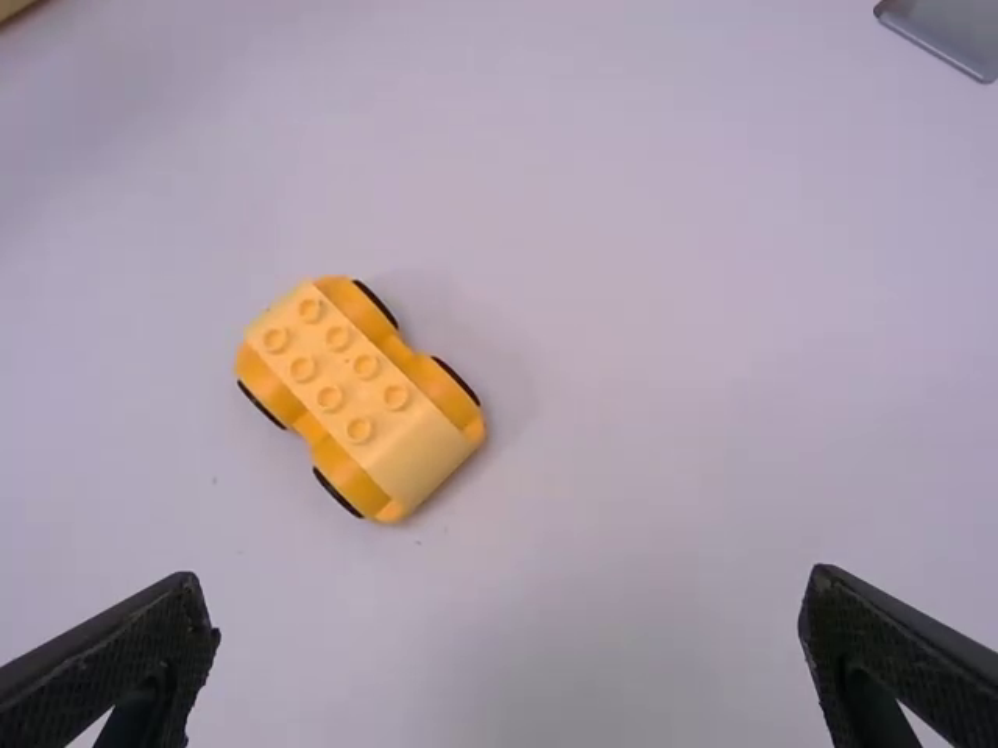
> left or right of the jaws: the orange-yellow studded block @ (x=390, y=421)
Left
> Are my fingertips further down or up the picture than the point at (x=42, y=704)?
Up
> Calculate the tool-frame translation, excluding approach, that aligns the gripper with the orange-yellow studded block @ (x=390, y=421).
0.038 m to the left, then 0.028 m down
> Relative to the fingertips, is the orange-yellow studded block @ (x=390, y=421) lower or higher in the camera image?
Higher
